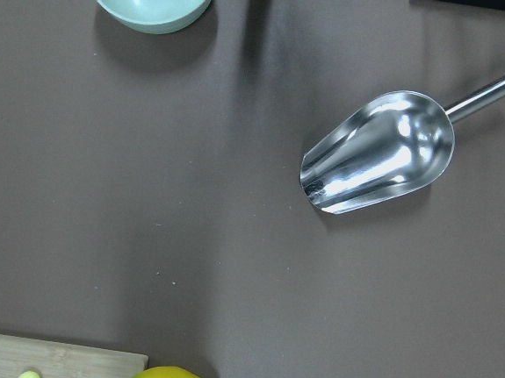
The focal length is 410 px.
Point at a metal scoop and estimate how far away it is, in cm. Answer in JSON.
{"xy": [393, 148], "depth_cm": 39.5}
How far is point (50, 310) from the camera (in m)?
0.413
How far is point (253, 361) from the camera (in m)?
0.406
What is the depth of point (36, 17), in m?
0.444
